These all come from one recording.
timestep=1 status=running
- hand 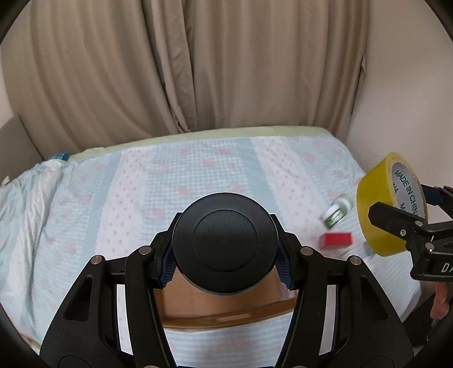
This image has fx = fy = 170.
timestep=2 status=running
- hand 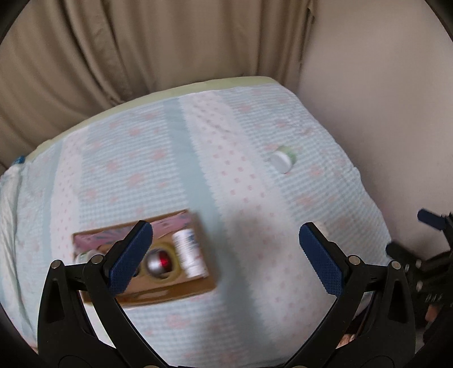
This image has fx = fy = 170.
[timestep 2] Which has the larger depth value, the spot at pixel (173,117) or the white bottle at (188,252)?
spot at pixel (173,117)
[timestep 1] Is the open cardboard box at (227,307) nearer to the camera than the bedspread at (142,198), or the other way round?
open cardboard box
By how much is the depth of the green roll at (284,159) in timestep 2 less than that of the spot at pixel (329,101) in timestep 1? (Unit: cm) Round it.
36
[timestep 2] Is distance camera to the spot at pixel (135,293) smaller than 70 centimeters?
yes
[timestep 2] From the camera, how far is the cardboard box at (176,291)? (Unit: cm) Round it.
28
